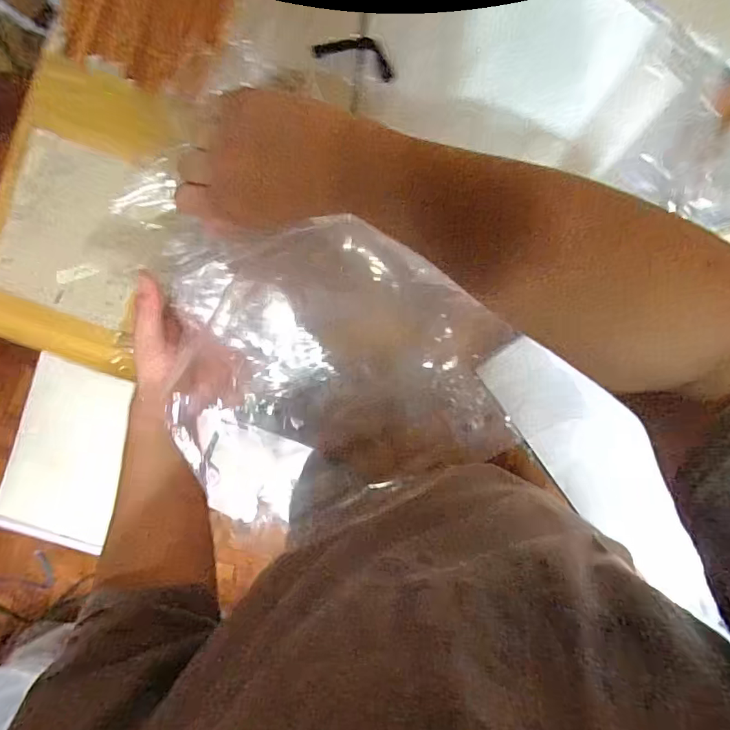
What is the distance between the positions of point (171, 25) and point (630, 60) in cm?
40.6

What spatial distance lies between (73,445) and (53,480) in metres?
0.082

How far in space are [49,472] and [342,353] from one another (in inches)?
33.13

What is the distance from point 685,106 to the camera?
1.398 feet

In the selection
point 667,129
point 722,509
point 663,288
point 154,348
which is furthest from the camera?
point 667,129

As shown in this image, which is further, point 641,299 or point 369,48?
point 369,48

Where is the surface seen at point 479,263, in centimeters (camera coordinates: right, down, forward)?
(6.6, -5.9, 27.9)

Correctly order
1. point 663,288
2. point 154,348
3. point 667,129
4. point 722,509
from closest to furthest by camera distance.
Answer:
point 722,509
point 663,288
point 154,348
point 667,129

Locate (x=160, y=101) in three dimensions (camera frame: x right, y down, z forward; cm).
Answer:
(-19.7, -25.3, 46.4)

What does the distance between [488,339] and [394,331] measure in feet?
0.305

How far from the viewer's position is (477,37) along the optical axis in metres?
0.413

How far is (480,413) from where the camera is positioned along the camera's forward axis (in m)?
0.480

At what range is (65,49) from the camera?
44.3cm

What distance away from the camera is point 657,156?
427mm

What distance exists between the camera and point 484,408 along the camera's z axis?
1.581ft

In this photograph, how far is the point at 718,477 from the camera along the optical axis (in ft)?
0.583

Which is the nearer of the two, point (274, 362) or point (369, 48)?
point (369, 48)

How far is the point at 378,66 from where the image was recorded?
398 millimetres

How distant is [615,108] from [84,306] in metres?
0.511

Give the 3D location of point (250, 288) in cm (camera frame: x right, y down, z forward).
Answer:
(-10.5, -7.0, 44.3)

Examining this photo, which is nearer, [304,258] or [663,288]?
[663,288]

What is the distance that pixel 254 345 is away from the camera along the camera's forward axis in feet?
1.495

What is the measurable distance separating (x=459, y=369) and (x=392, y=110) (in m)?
0.241
